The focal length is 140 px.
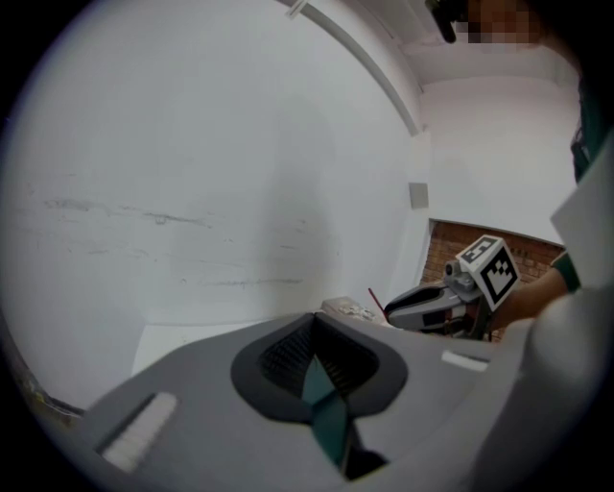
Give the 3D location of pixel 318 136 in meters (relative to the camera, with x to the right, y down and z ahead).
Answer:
(0.035, -0.375, 0.433)

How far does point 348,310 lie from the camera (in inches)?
21.91

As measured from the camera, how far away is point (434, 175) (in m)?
0.910

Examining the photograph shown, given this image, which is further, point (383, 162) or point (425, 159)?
point (425, 159)

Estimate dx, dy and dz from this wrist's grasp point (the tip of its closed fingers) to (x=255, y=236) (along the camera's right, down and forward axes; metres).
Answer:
(-0.154, -0.076, 0.274)

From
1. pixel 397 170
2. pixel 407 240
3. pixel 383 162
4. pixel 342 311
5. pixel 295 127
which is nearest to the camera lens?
pixel 295 127

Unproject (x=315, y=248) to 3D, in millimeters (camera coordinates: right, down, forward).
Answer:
(23, 12, 519)

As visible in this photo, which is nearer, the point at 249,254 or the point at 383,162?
the point at 249,254

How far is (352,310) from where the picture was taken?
0.560 metres

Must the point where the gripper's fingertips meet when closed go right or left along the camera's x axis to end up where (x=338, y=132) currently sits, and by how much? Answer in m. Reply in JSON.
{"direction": "right", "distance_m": 0.107}

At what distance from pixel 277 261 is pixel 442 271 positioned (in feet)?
4.453

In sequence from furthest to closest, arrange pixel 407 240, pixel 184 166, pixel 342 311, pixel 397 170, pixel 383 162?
pixel 407 240 → pixel 397 170 → pixel 383 162 → pixel 342 311 → pixel 184 166

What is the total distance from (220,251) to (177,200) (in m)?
0.158

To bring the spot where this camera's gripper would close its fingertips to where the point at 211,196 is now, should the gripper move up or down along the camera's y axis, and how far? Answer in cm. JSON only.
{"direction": "up", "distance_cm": 16.9}

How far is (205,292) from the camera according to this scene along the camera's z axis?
32.4 cm

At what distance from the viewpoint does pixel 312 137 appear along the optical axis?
419mm

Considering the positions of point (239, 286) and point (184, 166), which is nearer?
point (184, 166)

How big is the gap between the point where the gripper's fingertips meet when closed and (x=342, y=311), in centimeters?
49.1

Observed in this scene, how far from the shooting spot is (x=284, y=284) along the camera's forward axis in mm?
470

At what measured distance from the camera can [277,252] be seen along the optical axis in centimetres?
43.3

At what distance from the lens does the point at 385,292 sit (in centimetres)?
103.4

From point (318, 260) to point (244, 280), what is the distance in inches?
10.79

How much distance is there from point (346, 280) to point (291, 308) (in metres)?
0.308

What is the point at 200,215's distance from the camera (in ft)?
0.956

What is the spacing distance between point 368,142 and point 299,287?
0.740 metres

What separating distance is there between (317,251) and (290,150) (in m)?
0.348

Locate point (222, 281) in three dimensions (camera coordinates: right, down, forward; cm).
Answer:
(-23.2, 9.6, 34.8)
